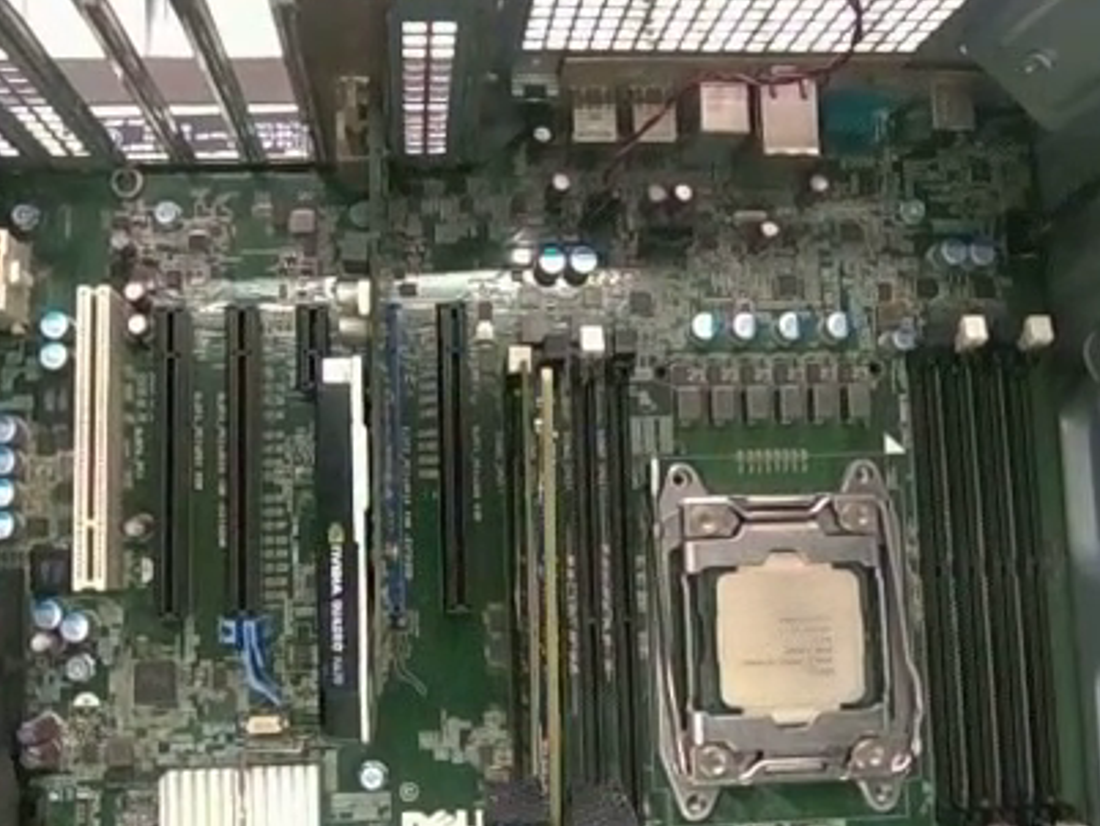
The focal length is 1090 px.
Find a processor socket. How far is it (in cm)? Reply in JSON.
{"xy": [792, 633], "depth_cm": 31.4}
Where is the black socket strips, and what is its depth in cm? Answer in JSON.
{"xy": [578, 570], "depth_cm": 31.7}
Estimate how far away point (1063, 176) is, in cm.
32.5
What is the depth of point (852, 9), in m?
0.275
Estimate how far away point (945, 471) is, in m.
0.330
